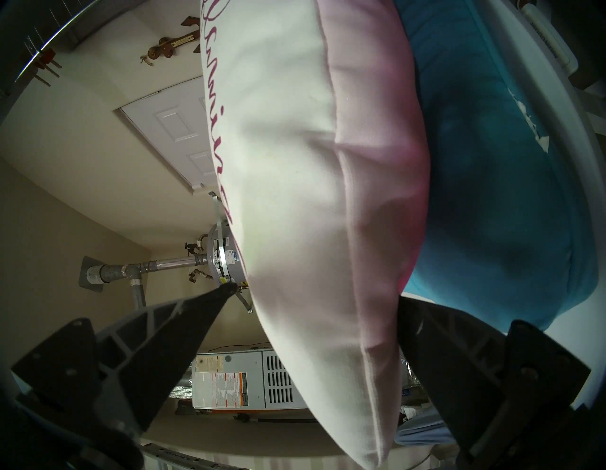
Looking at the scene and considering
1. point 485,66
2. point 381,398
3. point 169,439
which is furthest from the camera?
point 169,439

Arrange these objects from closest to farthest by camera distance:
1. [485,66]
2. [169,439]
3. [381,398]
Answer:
[381,398] < [485,66] < [169,439]

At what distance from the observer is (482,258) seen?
0.343 feet

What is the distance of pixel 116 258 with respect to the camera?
2.12 meters

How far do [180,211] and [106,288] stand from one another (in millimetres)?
1076

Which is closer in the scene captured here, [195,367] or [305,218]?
[305,218]

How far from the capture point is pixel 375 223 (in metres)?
0.08

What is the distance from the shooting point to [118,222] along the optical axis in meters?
2.02

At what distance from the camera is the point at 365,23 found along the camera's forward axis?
0.08m

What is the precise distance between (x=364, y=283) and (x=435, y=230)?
0.264 feet

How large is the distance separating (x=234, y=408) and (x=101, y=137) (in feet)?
6.03

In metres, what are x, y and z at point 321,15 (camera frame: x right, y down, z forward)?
(0.008, -0.085, 0.077)

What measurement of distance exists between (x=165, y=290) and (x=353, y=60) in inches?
113.01

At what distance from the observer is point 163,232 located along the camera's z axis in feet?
7.59

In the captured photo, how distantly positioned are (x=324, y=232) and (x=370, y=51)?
72 mm

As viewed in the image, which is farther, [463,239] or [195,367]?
[195,367]

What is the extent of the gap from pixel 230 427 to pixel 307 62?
7.273 feet

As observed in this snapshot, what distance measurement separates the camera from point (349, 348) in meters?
0.08

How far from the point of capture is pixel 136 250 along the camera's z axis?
2.39 m

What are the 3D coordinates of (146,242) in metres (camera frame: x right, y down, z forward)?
(-1.749, 0.103, 2.441)

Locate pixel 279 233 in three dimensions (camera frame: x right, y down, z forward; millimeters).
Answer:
(-9, 0, 91)

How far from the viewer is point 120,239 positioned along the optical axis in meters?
2.20

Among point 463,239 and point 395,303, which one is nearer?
point 395,303
